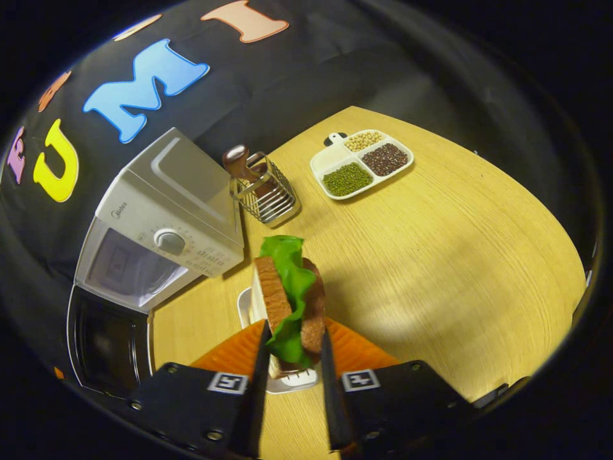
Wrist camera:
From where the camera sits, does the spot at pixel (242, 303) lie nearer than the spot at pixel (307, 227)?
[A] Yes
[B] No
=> [A] Yes
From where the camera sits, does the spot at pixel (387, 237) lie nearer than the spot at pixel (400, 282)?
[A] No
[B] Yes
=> [A] No
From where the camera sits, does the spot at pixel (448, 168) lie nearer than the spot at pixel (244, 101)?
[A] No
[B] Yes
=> [B] Yes
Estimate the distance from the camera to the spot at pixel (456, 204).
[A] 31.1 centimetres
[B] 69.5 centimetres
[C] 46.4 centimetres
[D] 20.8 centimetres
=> [D] 20.8 centimetres
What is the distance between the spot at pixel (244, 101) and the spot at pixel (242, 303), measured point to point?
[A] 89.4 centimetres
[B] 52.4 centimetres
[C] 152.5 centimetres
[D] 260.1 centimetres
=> [B] 52.4 centimetres
